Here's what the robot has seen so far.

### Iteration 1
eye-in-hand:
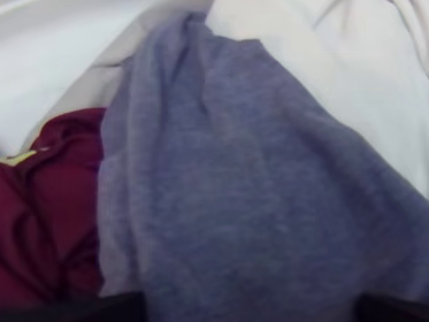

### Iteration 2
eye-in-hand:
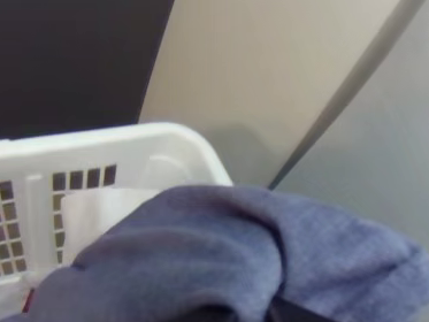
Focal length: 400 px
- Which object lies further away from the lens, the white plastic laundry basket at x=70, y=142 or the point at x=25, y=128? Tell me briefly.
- the point at x=25, y=128
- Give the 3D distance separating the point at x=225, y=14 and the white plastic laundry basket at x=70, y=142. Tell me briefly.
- Looks like 50 cm.
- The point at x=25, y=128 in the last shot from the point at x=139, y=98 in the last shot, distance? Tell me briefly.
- Estimated: 36 cm.
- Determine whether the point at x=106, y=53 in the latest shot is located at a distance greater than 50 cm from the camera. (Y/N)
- Y
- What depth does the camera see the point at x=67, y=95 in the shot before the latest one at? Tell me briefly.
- About 23 cm.
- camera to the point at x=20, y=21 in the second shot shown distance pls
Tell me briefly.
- The camera is 82 cm from the point at x=20, y=21 in the second shot shown.
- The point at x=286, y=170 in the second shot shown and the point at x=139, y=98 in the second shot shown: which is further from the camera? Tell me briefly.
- The point at x=139, y=98 in the second shot shown, it's more distant.
